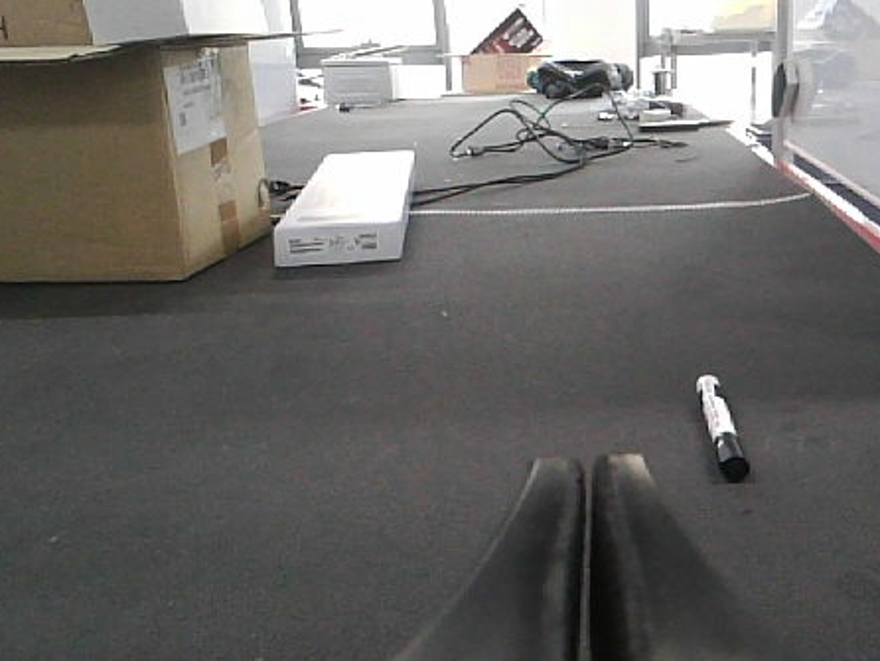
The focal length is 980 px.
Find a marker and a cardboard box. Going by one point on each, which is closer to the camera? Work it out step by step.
Marker: at (733, 464), depth ≈ 57.4 cm
Cardboard box: at (109, 162), depth ≈ 102.8 cm
Comparison: 57.4 < 102.8
Closer to the camera: marker
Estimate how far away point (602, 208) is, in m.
1.409
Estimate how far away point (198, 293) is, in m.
1.025
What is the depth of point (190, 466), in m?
0.623
